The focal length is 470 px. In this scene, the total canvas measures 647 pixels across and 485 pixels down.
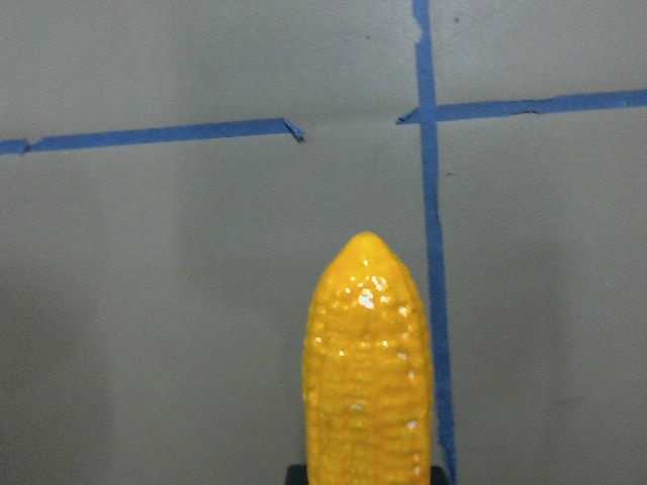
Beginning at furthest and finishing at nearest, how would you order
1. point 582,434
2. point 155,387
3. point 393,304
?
point 155,387 > point 582,434 > point 393,304

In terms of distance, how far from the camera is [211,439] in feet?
0.967

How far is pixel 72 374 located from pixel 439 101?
0.971ft

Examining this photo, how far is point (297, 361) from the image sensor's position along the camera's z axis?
0.290m

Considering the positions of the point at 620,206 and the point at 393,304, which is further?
the point at 620,206

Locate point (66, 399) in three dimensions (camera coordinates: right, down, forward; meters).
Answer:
(-0.171, 0.105, 0.309)

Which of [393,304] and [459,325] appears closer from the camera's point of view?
[393,304]

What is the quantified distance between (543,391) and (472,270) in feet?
0.263

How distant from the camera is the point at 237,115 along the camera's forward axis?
0.305 metres

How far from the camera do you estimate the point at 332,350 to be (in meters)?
0.158

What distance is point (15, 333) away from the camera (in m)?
0.316

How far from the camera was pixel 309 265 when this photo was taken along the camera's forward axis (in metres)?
0.293

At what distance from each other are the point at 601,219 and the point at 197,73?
0.268 metres

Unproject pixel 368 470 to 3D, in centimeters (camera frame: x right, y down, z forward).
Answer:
(1.4, 7.2, 14.7)

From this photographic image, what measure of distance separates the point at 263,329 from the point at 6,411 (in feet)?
0.612

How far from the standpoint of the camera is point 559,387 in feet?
0.886

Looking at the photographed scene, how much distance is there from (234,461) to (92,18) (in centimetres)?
31.2

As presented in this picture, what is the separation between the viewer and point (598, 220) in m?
0.274

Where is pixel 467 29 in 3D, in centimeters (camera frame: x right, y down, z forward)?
(8.9, -13.1, 29.0)

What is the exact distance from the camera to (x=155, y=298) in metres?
0.305

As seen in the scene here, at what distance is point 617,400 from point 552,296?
0.224 ft

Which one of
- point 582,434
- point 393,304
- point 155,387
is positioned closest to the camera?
point 393,304
